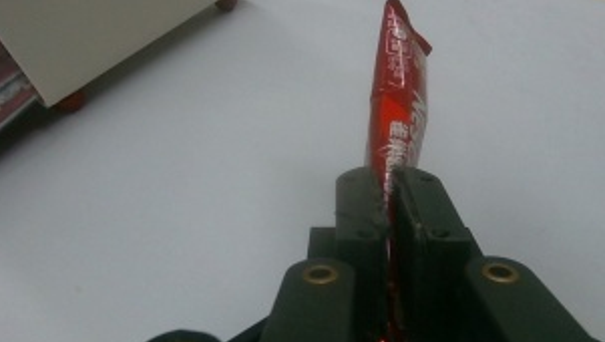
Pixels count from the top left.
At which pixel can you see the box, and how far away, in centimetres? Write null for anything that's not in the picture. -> [101, 1], 23 centimetres
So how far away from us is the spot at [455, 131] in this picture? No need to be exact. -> 22 centimetres.
